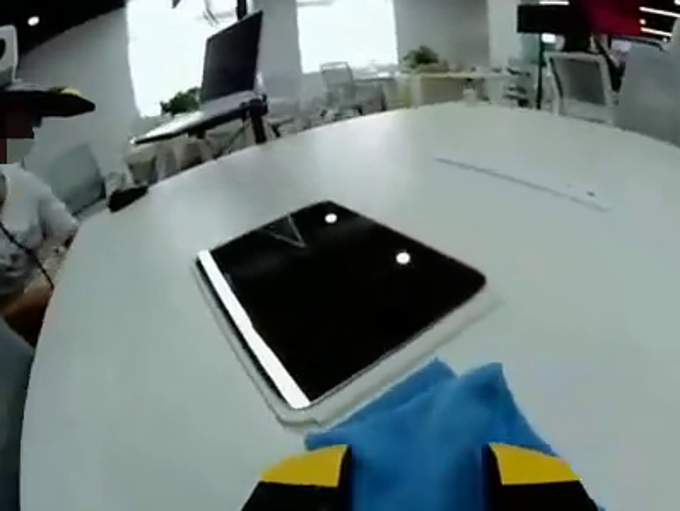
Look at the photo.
How far away from the viewer does the spot at <183, 58> sit in metres?
Answer:
around 3.7 m
How far away from the viewer does the spot at <648, 173> sit in metres?
Answer:
around 0.4 m
How far away from the viewer does the spot at <122, 113> sit in metres?
Answer:
around 3.6 m
How far away from the viewer does the spot at <501, 31> sit in metres?
Answer:
around 4.7 m
